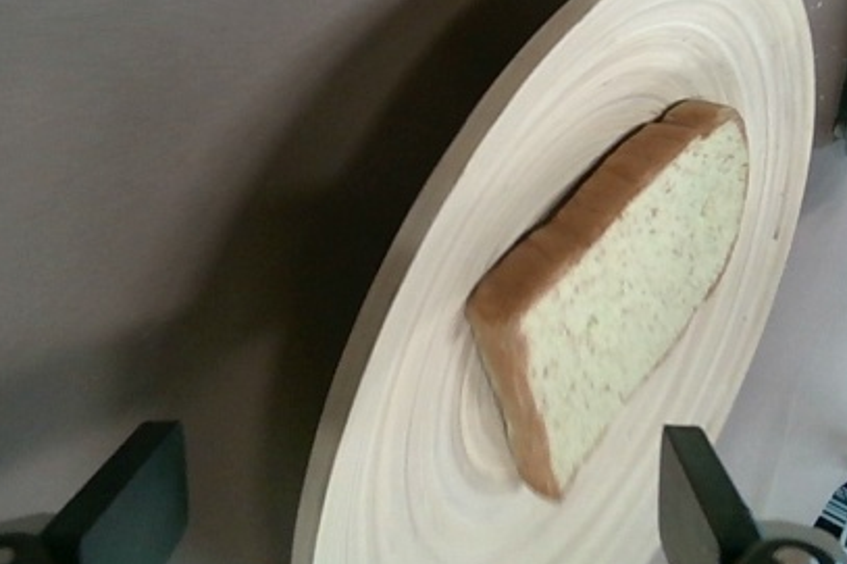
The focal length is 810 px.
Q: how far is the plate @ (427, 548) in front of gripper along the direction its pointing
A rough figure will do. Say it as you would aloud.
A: seven centimetres
